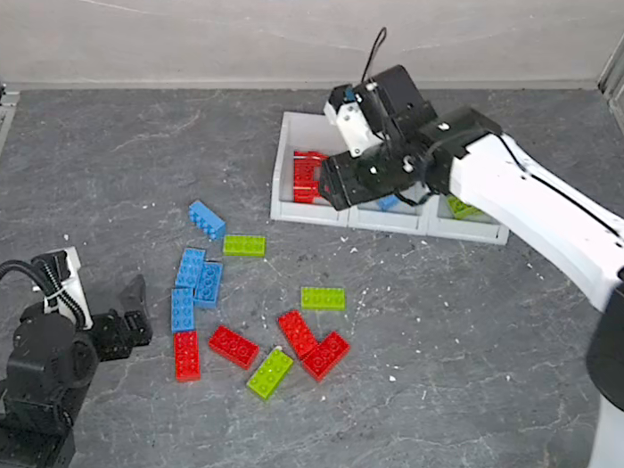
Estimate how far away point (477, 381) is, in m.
0.88
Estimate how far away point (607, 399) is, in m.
0.54
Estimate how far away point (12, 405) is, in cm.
60.7
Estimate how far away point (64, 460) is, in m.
0.61
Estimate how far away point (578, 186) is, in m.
1.10
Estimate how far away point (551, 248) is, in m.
0.55
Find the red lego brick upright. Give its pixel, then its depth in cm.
(187, 348), 89.4 cm
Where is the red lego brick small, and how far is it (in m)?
(237, 348), 0.891 m
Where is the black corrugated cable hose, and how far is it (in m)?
(23, 264), 0.626 m
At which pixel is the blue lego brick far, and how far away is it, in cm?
(210, 223), 101.1 cm
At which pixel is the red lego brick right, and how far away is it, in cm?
(325, 354), 88.7 cm
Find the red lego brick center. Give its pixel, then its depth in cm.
(293, 325), 91.1 cm
